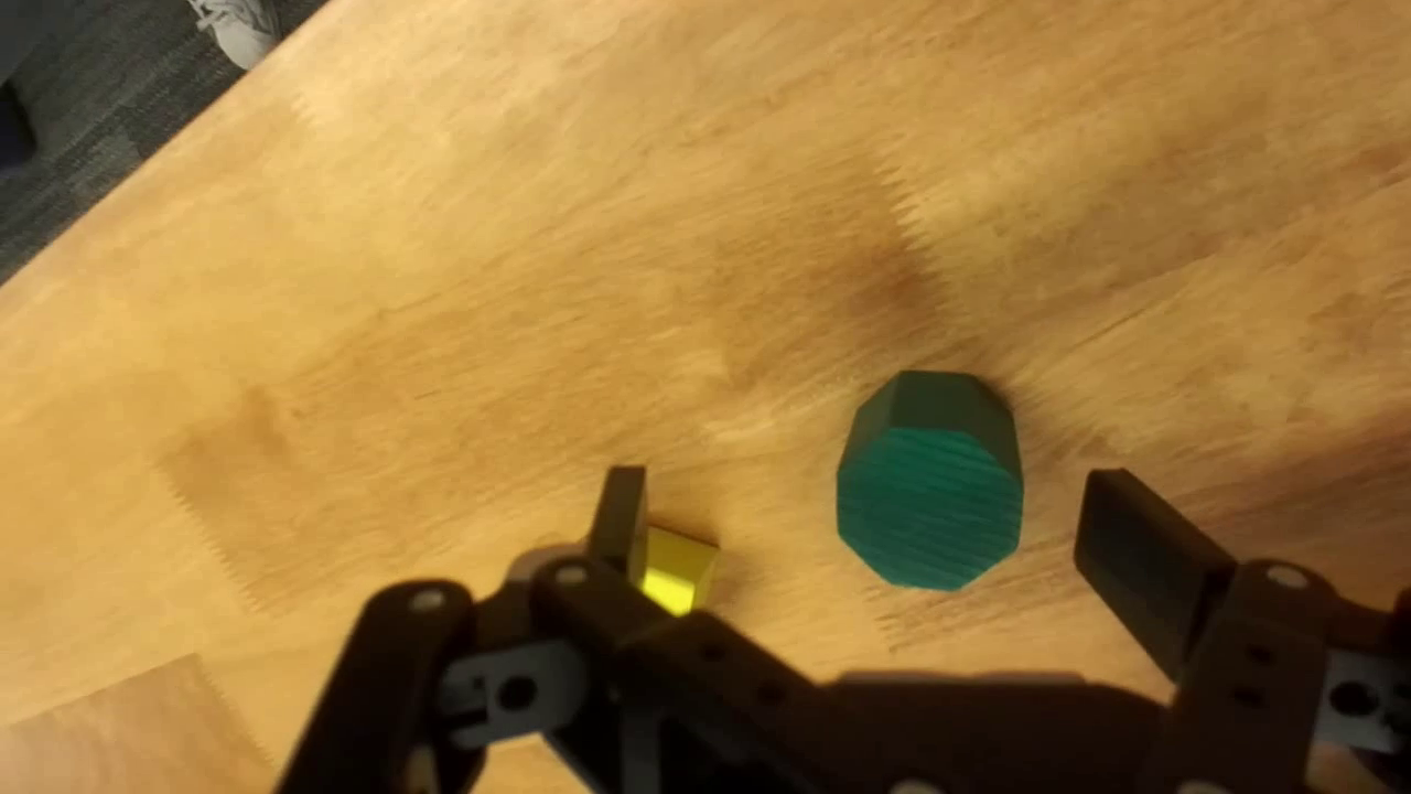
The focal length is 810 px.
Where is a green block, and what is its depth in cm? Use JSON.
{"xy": [929, 507], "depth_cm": 16.6}
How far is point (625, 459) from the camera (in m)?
0.232
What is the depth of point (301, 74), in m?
0.217
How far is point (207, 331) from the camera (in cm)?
26.1
